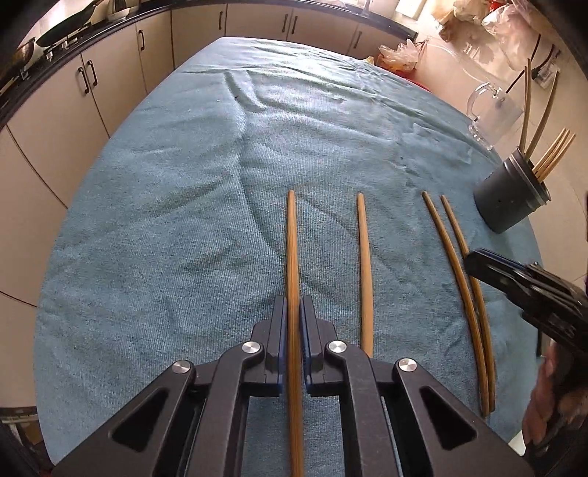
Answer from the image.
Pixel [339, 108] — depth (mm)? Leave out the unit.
228
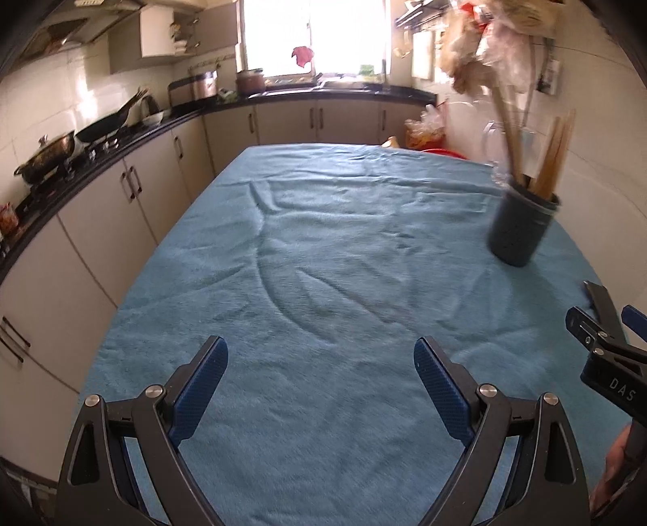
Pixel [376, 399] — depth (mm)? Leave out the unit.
152
